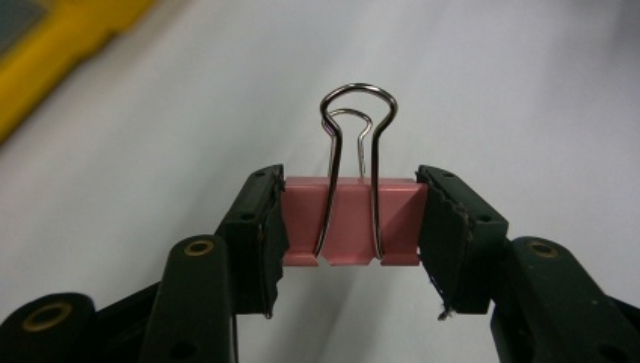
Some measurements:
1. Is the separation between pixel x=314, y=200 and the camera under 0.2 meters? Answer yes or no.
yes
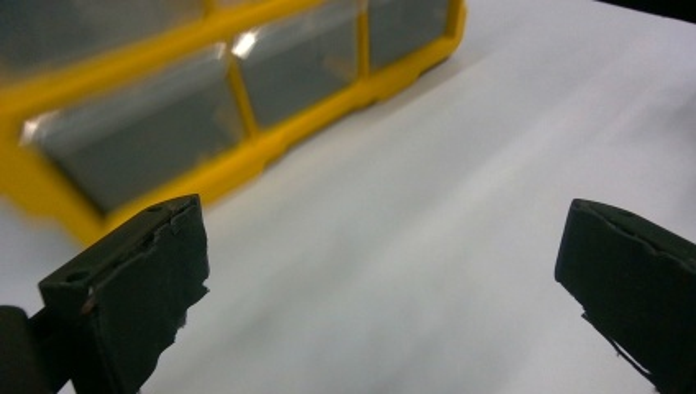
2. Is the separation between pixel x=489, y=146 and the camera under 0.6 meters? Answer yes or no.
yes
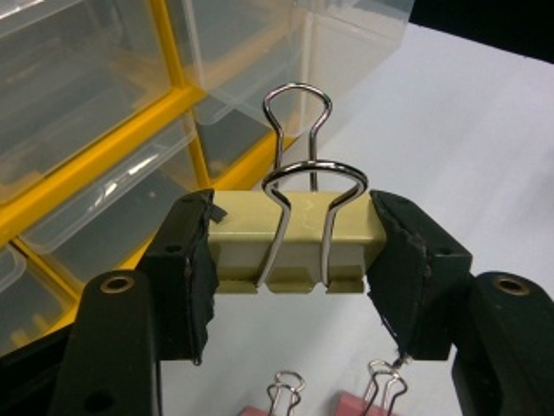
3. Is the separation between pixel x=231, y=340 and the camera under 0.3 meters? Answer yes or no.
yes
